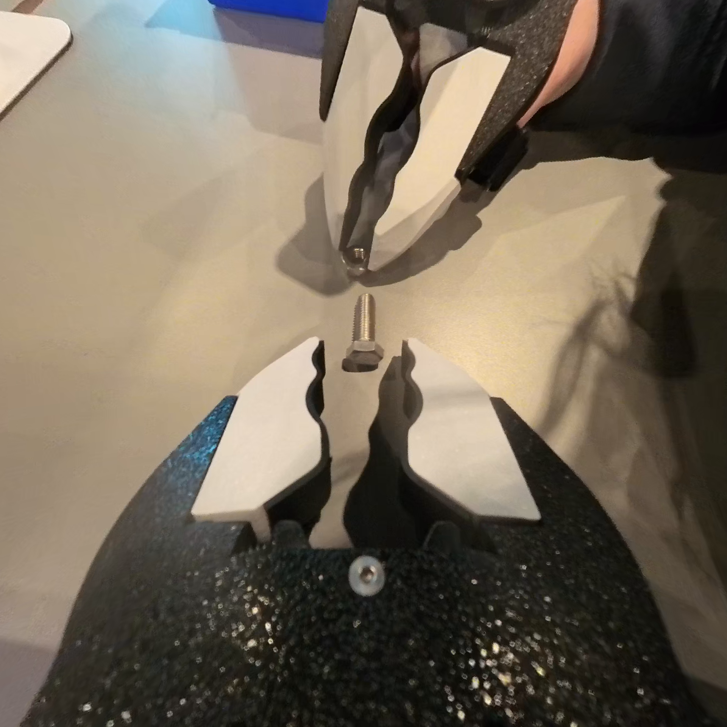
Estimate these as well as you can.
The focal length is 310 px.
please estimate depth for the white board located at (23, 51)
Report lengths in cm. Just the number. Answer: 24.5
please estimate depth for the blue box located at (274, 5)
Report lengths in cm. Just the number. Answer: 24.9
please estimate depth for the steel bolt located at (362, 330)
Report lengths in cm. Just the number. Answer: 14.7
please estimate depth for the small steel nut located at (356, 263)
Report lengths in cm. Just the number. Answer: 16.6
